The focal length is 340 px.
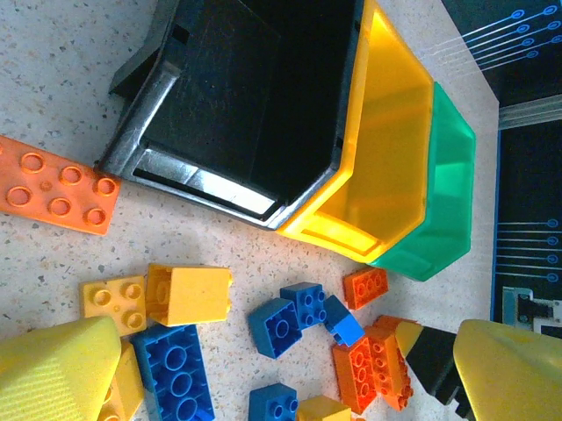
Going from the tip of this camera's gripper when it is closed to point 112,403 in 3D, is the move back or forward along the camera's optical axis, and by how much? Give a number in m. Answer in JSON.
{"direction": "forward", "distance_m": 0.070}

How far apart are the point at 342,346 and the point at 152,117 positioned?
10.37 inches

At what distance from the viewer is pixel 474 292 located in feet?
1.995

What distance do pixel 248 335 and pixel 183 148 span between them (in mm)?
145

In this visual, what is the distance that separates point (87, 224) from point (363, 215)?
23.6cm

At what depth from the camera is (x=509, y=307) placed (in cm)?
69.4

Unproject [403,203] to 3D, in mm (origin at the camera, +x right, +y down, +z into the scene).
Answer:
(108, -5, 300)

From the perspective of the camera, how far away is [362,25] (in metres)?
0.238

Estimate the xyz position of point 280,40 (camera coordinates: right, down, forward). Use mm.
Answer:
(0, -143, 286)

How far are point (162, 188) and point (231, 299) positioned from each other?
0.105m

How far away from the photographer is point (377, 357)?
0.331 meters

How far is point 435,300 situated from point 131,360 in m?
0.437

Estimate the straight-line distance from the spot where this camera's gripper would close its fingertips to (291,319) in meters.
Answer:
0.177

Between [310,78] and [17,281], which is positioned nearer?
[17,281]

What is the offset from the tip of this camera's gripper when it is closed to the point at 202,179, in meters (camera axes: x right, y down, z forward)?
(-0.045, -0.051, 0.098)

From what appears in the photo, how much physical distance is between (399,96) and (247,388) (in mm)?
291

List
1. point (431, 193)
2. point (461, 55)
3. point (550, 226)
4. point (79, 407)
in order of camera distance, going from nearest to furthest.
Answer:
point (79, 407)
point (431, 193)
point (461, 55)
point (550, 226)

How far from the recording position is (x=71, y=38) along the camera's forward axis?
0.600 feet

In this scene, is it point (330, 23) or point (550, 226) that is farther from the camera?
point (550, 226)

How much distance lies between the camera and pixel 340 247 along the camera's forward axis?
28.4 centimetres

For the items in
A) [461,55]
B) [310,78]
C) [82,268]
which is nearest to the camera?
[82,268]

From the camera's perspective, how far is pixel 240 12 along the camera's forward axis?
0.854 feet

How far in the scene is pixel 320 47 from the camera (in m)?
0.247

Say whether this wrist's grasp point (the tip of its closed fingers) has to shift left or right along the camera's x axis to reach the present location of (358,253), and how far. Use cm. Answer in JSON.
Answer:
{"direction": "right", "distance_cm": 6.7}

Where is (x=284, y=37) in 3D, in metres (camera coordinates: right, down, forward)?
(0.003, -0.145, 0.285)

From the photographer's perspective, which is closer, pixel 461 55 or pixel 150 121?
pixel 150 121

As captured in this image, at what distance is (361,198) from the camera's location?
0.332 m
